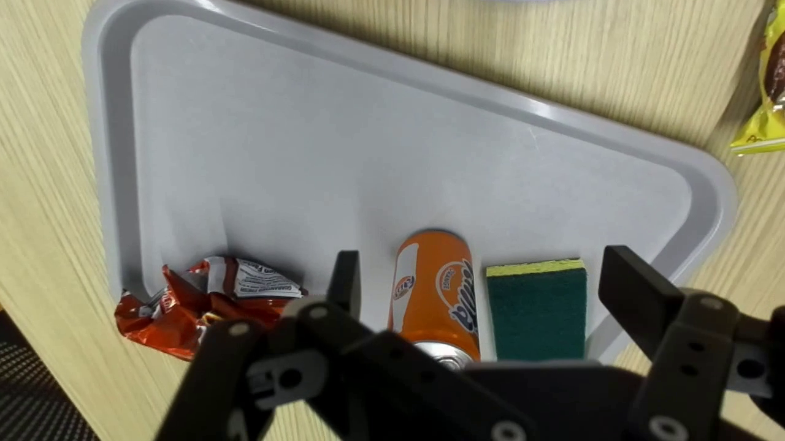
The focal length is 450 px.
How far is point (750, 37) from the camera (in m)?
0.237
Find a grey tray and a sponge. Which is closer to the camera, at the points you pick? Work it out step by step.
Grey tray: pixel (337, 154), depth: about 29.4 cm
Sponge: pixel (538, 312), depth: about 33.9 cm
Comparison: 29.4 < 33.9
Closer: grey tray
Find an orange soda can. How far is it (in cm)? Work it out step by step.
Pixel: (432, 288)
Opposite edges: (390, 302), (475, 296)
Size in the image = sqrt((475 - 390)^2 + (302 - 296)^2) = 85 px
Real size: about 5.3 cm
Depth = focal length * real size / size in the image = 450 * 5.3 / 85 = 28.1 cm
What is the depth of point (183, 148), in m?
0.298
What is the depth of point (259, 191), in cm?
31.3
